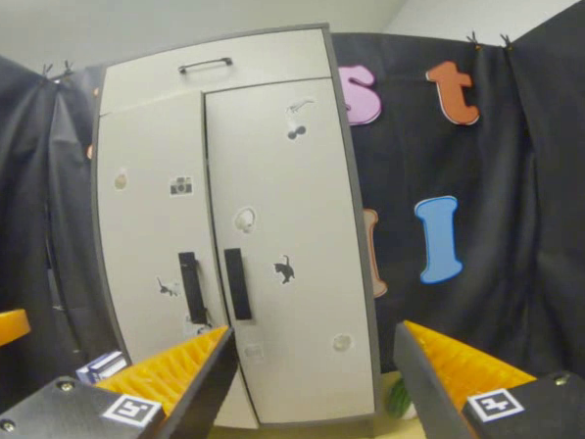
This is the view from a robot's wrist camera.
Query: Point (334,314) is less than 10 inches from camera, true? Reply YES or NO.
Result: NO
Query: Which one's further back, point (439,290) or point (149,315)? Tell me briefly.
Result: Point (439,290) lies farther out.
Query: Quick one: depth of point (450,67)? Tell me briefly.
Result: Roughly 36.1 inches from the viewpoint.
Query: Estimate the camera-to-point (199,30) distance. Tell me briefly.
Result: Estimated at 81.8 inches.
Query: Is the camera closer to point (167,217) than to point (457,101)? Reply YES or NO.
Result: YES
